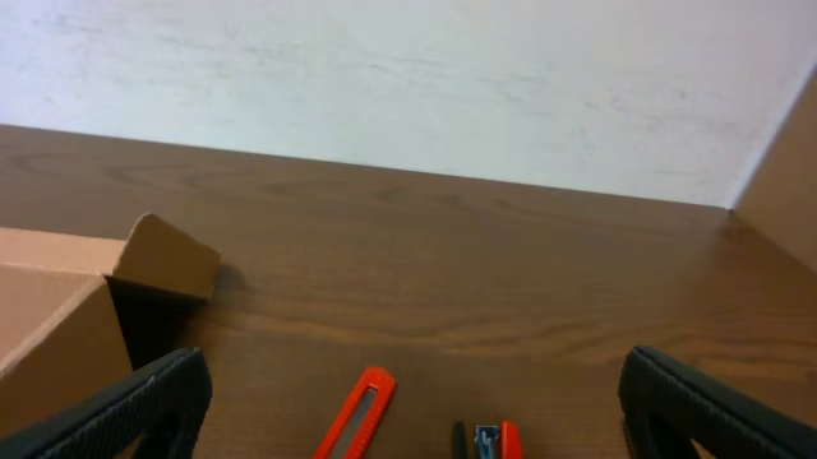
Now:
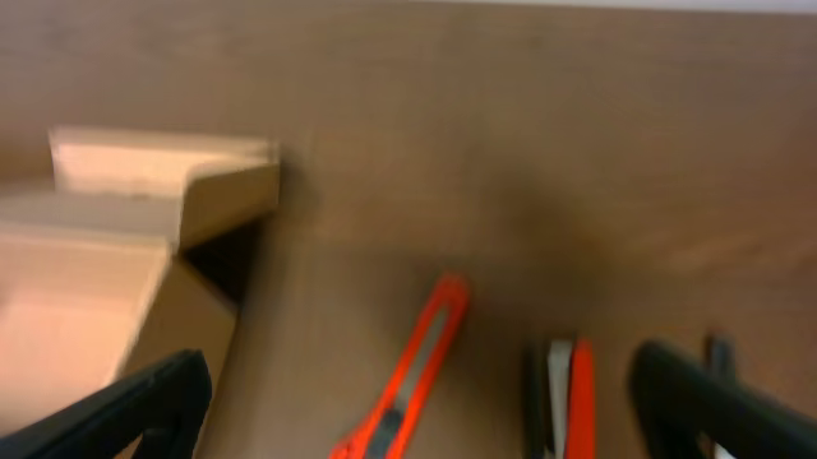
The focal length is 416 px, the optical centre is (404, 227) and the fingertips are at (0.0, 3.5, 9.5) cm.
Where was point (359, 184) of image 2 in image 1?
[293, 285]
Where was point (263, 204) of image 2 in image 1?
[199, 287]
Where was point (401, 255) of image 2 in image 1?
[328, 346]
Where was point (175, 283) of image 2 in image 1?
[97, 312]
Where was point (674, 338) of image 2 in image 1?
[595, 424]
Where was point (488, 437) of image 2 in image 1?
out of view
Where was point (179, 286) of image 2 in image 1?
[99, 318]
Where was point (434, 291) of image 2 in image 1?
[361, 378]
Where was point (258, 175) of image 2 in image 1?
[202, 253]
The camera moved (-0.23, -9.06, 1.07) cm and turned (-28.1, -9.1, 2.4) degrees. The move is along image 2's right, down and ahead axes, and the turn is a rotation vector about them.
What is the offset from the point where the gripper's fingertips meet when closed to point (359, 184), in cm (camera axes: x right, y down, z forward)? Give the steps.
In image 1: (293, 285)
Lens distortion: small
With the camera's turn undone = (293, 285) rotated by (28.1, 9.1, -2.4) degrees = (357, 79)
Parallax in y = 79 - 184 = -105 px
Pixels from centre = 79 - 227 = -148 px
Depth = (focal length * move down - pixels from centre * move ahead) / parallax = (416 * (-9.06) - (-148) * 1.07) / (-105) = (-3768.96 - (-158.36)) / (-105) = -3610.6 / (-105) = 34.4 cm
Right of the camera = (x - centre x) * depth / focal length = (359 - 404) * 34.4 / 416 = -3.7 cm
Down from the camera = (y - centre y) * depth / focal length = (184 - 227) * 34.4 / 416 = -3.6 cm
From the fingertips = (right, down, depth) - fingertips = (-3.7, -3.6, 34.4) - (0.0, 3.5, 9.5) = (-3.7, -7.1, 24.9) cm
Between the fingers? no
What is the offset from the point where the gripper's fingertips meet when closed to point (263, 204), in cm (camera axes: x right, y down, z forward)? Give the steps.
In image 1: (199, 287)
Lens distortion: small
With the camera's turn undone = (199, 287) rotated by (28.1, 9.1, -2.4) degrees = (268, 86)
Parallax in y = 86 - 204 = -118 px
Pixels from centre = 86 - 227 = -141 px
Depth = (focal length * move down - pixels from centre * move ahead) / parallax = (416 * (-9.06) - (-141) * 1.07) / (-118) = (-3768.96 - (-150.87)) / (-118) = -3618.09 / (-118) = 30.7 cm
Right of the camera = (x - centre x) * depth / focal length = (263 - 404) * 30.7 / 416 = -10.4 cm
Down from the camera = (y - centre y) * depth / focal length = (204 - 227) * 30.7 / 416 = -1.7 cm
From the fingertips = (right, down, depth) - fingertips = (-10.4, -1.7, 30.7) - (0.0, 3.5, 9.5) = (-10.4, -5.2, 21.2) cm
Between the fingers? no
